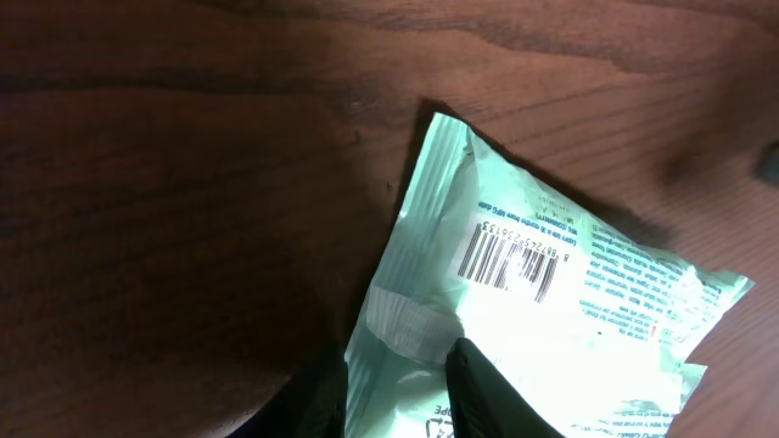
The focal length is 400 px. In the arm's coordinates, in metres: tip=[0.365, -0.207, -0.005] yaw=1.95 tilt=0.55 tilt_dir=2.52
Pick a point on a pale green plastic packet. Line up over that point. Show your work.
Pale green plastic packet: pixel (586, 309)
Going straight down, the gripper lands at: (387, 357)
Offset right in the image ≈ 0.058 m
Offset up in the image ≈ 0.005 m
Image right, in the arm's axes = (cos(yaw), sin(yaw)) = (cos(1.95), sin(1.95)) = (-0.370, 0.929)
Image up, in the arm's axes = (-sin(yaw), cos(yaw)) = (-0.929, -0.370)
Move = offset right × image right + offset up × image up = 0.058 × (-0.370, 0.929) + 0.005 × (-0.929, -0.370) = (-0.026, 0.052) m
Target = tip + move = (0.365, -0.207) + (-0.026, 0.052) = (0.339, -0.155) m
Length of the move = √((-0.026)² + 0.052²) = 0.058 m
Lined up before moving (within 0.02 m)? 0.058 ≥ 0.02, so no
